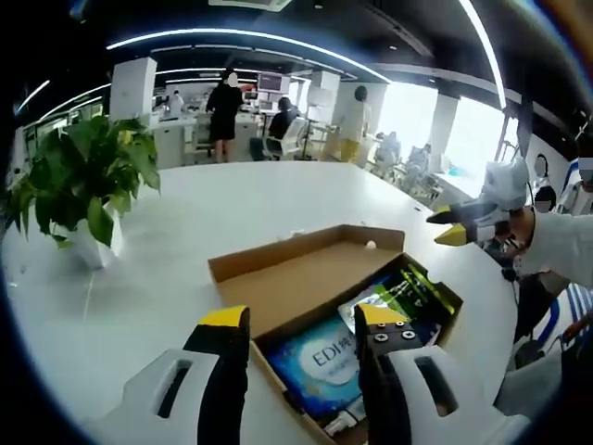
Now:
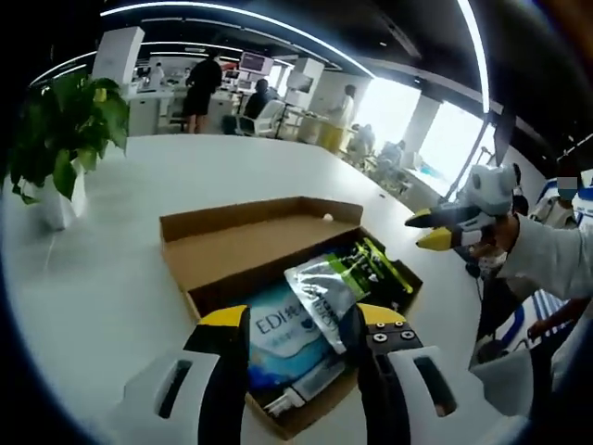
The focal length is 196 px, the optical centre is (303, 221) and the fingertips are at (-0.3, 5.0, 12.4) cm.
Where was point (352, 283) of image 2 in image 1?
[399, 311]
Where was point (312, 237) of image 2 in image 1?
[360, 271]
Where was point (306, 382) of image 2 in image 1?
[358, 404]
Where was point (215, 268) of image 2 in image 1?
[275, 310]
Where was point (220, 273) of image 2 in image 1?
[281, 316]
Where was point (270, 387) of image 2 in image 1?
[327, 412]
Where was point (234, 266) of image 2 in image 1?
[292, 307]
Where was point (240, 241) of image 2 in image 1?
[291, 278]
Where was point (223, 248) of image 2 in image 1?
[277, 288]
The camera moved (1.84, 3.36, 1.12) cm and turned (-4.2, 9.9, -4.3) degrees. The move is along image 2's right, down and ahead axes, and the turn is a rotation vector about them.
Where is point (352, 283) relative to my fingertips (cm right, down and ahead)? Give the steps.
Match in image 1: (399, 311)
Lens distortion: too large to triangulate
Depth ≈ 23.7 cm
Right of the camera ≈ 6.3 cm
Down from the camera ≈ 8.0 cm
Offset = (right, down, depth) - fingertips = (6.3, 8.0, 23.7) - (-0.3, 5.0, 12.4) = (6.6, 3.0, 11.3) cm
Between the fingers? no
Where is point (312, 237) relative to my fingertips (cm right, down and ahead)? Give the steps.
Match in image 1: (360, 271)
Lens distortion: too large to triangulate
Depth ≈ 28.0 cm
Right of the camera = (x - centre x) × depth / focal length = (312 - 303) × 28.0 / 196 = 1.3 cm
Down from the camera = (y - centre y) × depth / focal length = (237 - 221) × 28.0 / 196 = 2.3 cm
Offset = (right, down, depth) - fingertips = (1.3, 2.3, 28.0) - (-0.3, 5.0, 12.4) = (1.6, -2.7, 15.6) cm
Between the fingers? no
